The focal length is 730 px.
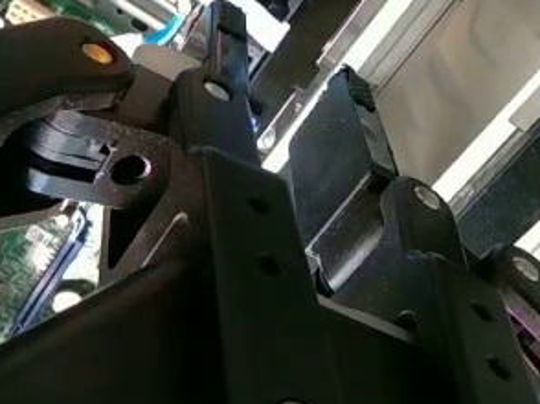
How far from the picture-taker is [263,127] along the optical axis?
21.4 centimetres

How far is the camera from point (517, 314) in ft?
0.39

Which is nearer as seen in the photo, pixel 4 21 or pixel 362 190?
pixel 362 190

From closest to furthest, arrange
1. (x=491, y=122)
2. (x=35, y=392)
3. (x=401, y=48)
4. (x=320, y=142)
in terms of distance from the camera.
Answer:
(x=35, y=392)
(x=320, y=142)
(x=491, y=122)
(x=401, y=48)

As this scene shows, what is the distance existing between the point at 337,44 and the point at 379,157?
0.242 ft

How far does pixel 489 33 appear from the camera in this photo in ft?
0.90

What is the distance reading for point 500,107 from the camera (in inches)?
7.94

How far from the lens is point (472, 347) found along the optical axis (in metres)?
0.09

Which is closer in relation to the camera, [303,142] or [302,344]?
[302,344]

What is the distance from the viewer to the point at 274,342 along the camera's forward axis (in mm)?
75

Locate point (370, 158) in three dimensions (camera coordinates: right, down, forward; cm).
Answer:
(1.8, -0.8, 13.2)

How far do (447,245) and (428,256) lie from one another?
0.01 meters

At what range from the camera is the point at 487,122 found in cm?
20.5

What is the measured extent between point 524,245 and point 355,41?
0.851 feet

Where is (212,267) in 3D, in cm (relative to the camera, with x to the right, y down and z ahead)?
(-0.6, 0.7, 8.0)

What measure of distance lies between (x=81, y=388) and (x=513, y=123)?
15.6cm

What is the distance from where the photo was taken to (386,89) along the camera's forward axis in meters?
0.36

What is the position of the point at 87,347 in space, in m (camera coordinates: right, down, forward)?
(-0.018, 0.014, 0.071)

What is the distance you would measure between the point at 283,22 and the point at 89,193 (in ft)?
0.30

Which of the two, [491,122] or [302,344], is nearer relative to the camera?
[302,344]

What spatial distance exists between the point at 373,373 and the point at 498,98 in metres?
0.15

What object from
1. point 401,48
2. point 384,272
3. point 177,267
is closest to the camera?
point 177,267

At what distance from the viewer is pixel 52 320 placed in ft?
0.24
